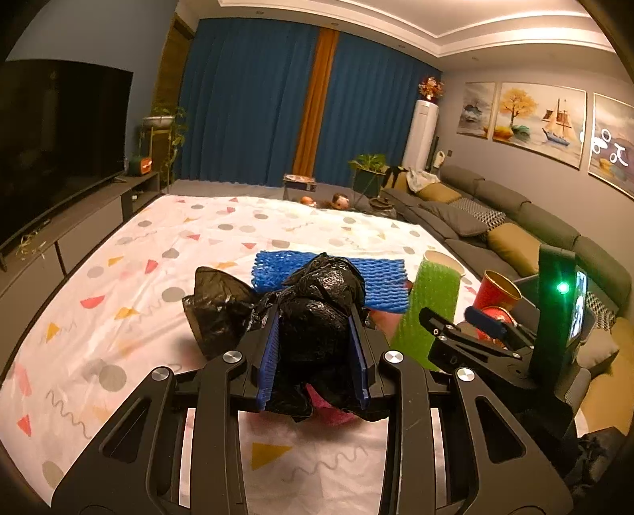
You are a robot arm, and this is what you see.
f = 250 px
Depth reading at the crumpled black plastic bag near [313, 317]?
0.10 metres
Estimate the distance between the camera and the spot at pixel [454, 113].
2.52 metres
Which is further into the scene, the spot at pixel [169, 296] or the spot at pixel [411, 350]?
the spot at pixel [169, 296]
